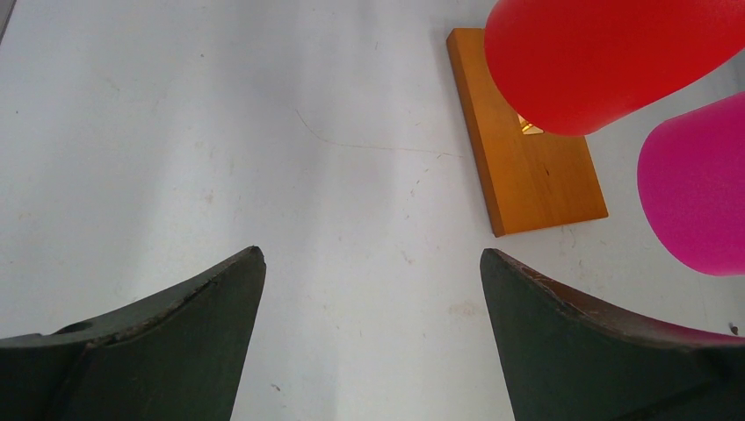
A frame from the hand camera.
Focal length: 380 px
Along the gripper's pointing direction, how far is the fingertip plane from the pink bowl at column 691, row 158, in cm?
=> Approx. 4.1 centimeters.
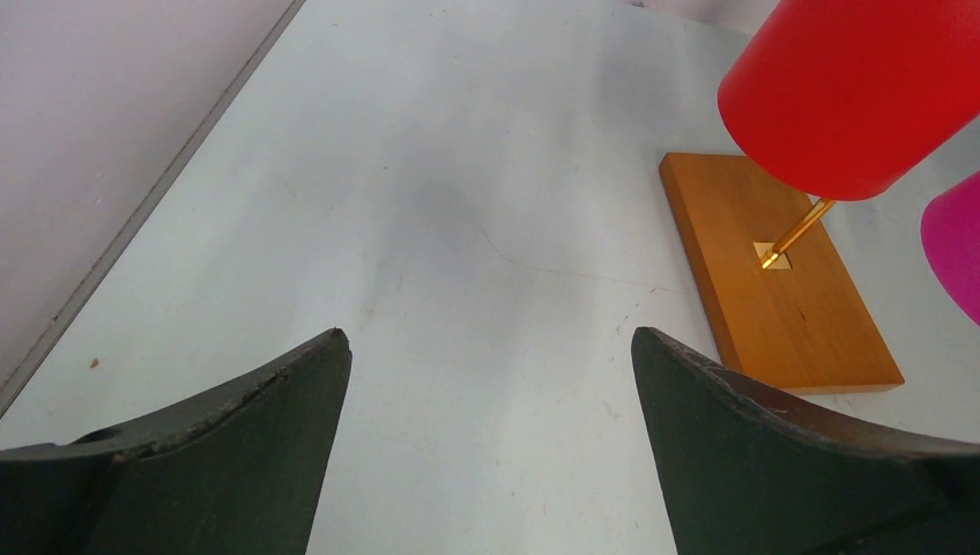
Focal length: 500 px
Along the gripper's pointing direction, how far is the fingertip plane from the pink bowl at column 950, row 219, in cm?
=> Approx. 5.0 centimeters.
